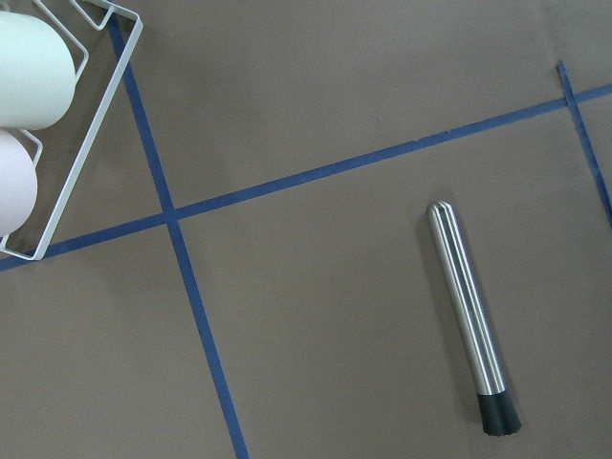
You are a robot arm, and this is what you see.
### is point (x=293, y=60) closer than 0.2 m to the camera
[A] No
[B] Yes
A

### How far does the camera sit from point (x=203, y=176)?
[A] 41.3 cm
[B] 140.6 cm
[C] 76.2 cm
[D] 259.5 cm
A

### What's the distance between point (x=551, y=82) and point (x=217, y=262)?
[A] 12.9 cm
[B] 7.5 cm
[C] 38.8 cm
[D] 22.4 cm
C

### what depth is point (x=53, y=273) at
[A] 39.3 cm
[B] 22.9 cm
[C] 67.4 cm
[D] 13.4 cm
A

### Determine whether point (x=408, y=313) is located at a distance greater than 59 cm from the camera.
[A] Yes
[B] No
B

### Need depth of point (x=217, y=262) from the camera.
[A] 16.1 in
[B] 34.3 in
A

